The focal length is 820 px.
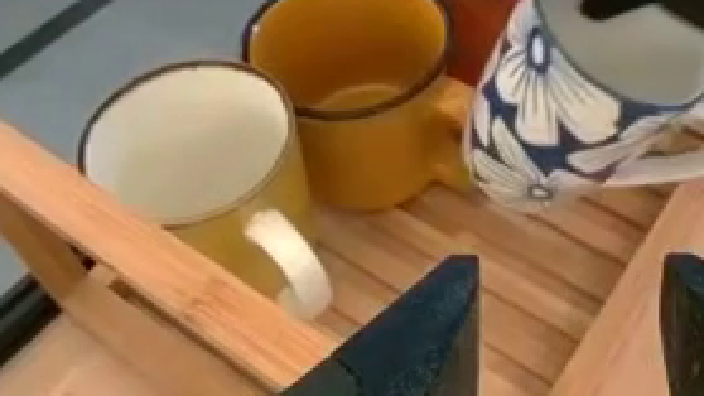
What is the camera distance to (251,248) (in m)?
0.368

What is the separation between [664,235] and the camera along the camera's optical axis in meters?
0.434

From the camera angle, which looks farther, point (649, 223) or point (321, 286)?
point (649, 223)

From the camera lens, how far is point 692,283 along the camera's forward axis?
9.0 centimetres

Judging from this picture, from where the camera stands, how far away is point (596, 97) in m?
0.293

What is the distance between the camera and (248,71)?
0.399m

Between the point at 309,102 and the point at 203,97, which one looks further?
the point at 309,102

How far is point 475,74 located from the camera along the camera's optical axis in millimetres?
477

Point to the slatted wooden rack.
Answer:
(157, 308)

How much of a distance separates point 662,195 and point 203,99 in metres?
0.263

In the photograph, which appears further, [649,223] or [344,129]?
[649,223]

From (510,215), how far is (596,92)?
0.185 metres

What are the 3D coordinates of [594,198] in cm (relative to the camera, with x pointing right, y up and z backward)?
(14.3, 0.0, -46.8)

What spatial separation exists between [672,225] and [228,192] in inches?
9.52

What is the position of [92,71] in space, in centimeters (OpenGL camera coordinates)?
(-57.0, 28.7, -193.6)

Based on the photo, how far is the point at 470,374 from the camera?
92 millimetres

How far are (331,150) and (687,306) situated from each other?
0.346m

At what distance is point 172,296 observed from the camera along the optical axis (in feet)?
0.887
